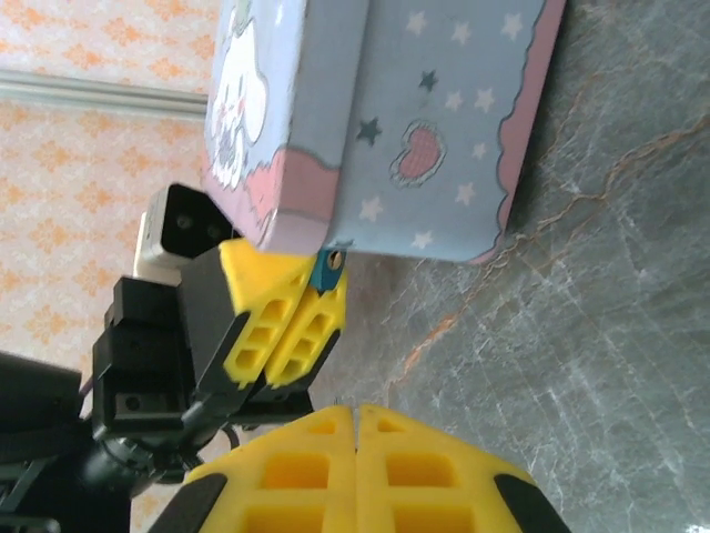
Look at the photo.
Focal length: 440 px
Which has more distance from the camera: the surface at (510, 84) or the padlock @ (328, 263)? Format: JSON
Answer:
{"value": "padlock @ (328, 263)"}
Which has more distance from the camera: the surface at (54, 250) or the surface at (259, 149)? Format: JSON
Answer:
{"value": "surface at (54, 250)"}
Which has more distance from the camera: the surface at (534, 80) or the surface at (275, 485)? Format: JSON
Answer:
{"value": "surface at (534, 80)"}
